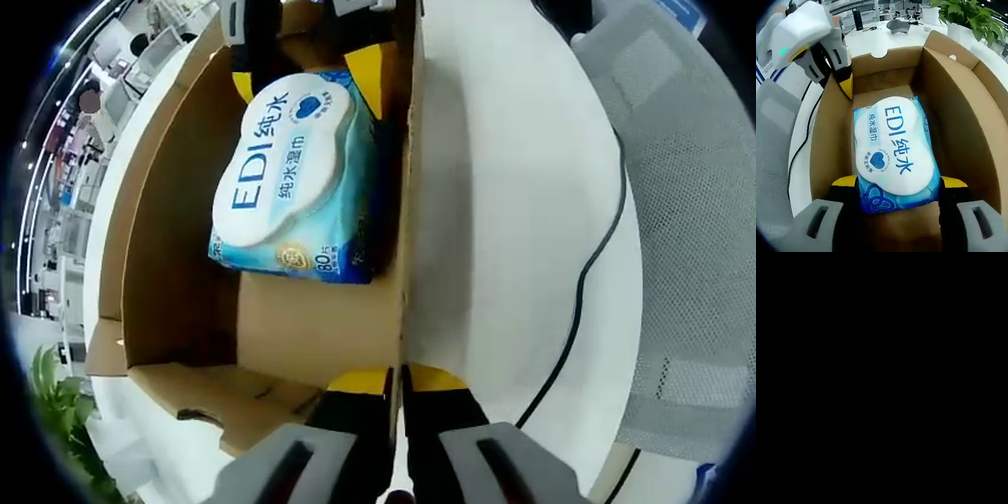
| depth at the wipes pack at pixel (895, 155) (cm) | 9.8 |
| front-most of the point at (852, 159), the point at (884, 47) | point at (852, 159) |
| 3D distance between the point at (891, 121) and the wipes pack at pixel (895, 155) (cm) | 3.5 |
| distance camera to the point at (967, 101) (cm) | 8.0 |
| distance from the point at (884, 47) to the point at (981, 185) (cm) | 48.7 |
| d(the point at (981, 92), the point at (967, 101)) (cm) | 8.6 |
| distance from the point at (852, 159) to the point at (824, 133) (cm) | 7.2 |
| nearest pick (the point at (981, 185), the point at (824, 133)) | point at (981, 185) |
